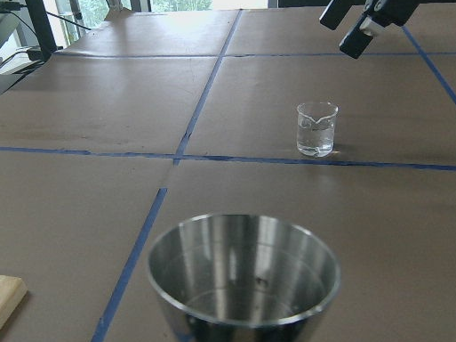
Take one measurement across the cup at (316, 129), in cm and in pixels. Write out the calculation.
Actual span: about 4.4 cm
Opposite edges: (298, 129), (333, 129)
Apparent span = 333 - 298 = 35 px
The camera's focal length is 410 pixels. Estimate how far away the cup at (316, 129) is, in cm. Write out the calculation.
Depth = focal length * actual span / apparent span = 410 * 4.4 / 35 = 51.5 cm
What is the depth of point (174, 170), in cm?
53.8
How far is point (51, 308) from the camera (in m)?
0.37
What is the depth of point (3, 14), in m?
0.96
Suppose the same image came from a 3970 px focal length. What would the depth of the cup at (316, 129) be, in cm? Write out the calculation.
Depth = focal length * actual span / apparent span = 3970 * 4.4 / 35 = 499.1 cm
